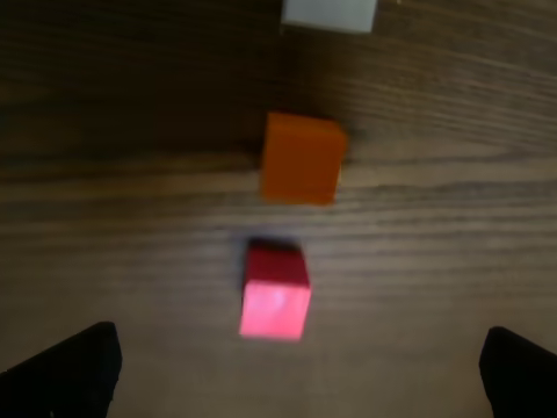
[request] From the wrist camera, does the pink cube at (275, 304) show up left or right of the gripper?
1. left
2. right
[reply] 1
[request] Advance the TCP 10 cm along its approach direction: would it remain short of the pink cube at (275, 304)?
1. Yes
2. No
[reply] 2
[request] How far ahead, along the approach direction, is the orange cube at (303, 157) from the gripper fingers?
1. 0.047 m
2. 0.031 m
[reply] 1
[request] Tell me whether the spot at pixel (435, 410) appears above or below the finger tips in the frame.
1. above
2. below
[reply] 2
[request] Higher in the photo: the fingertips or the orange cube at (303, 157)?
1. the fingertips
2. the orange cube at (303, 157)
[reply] 2
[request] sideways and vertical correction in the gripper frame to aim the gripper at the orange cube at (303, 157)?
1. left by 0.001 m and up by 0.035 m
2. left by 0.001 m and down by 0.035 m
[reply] 1
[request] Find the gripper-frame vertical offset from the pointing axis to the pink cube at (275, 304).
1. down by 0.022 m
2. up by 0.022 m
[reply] 1
